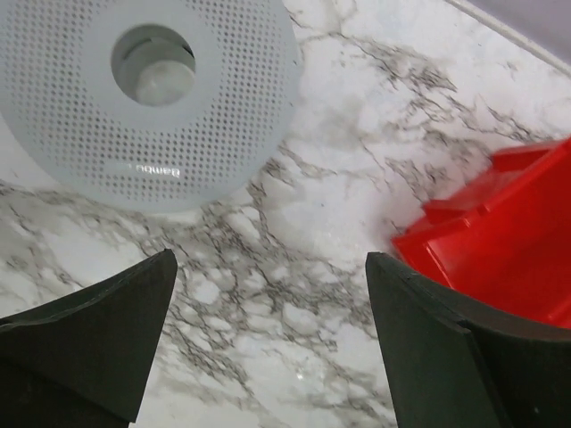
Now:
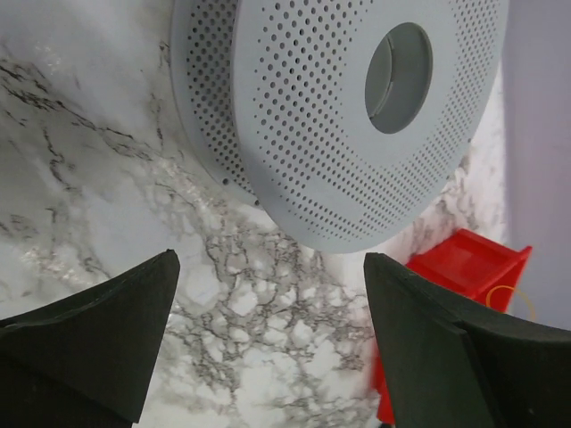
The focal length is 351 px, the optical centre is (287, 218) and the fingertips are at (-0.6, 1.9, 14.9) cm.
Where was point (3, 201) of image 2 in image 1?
[3, 249]
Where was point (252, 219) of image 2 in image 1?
[172, 219]
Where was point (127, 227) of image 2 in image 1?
[77, 249]
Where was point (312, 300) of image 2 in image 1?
[290, 280]
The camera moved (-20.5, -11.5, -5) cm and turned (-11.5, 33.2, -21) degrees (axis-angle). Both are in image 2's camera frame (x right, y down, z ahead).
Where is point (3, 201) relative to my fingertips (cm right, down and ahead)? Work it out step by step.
In image 1: (3, 249)
Lens distortion: small
Without the rotation = (3, 249) rotated by (11.5, -33.2, 21) degrees = (-815, -193)
Disparity in x = -815 - 3 = -818 px
Pixels from centre = -815 - 287 = -1102 px
Depth = (focal length × move right - pixels from centre × move ahead) / disparity = (351 × (-20.5) - (-1102) × (-5)) / (-818) = (-7195.5 - 5510) / (-818) = -12705.5 / (-818) = 15.5 cm
Right of the camera ≈ -12.8 cm
Down from the camera ≈ -0.8 cm
From the fingertips = (right, down, depth) - fingertips = (-12.8, -0.8, 15.5) - (-0.6, 1.9, 14.9) = (-12.2, -2.7, 0.6) cm
Is that point where the fingertips would close? no
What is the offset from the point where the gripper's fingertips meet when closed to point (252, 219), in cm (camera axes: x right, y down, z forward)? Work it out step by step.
In image 1: (172, 219)
Lens distortion: small
Without the rotation = (172, 219) rotated by (11.5, -33.2, 21) degrees = (-129, 10)
Disparity in x = -129 - 252 = -381 px
Pixels from centre = -129 - 287 = -416 px
Depth = (focal length × move right - pixels from centre × move ahead) / disparity = (351 × (-20.5) - (-416) × (-5)) / (-381) = (-7195.5 - 2080) / (-381) = -9275.5 / (-381) = 24.3 cm
Right of the camera = (x - centre x) × depth / focal length = (252 - 287) × 24.3 / 351 = -2.4 cm
Down from the camera = (y - centre y) × depth / focal length = (219 - 218) × 24.3 / 351 = 0.1 cm
From the fingertips = (right, down, depth) - fingertips = (-2.4, 0.1, 24.3) - (-0.6, 1.9, 14.9) = (-1.8, -1.8, 9.4) cm
Is that point where the fingertips would close? no
